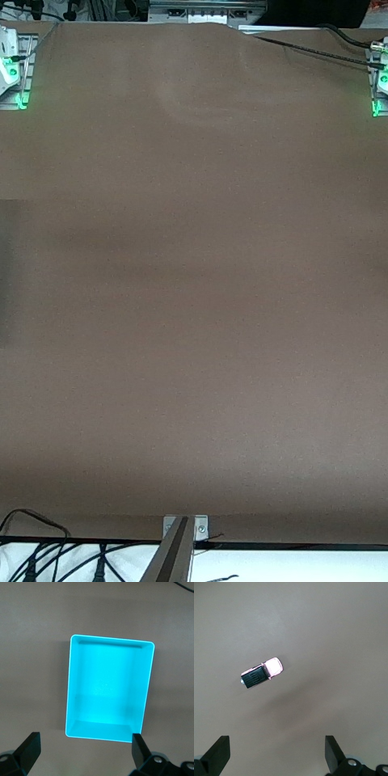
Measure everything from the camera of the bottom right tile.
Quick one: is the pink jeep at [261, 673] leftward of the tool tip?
yes
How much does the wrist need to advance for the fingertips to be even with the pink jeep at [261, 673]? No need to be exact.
approximately 0.32 m
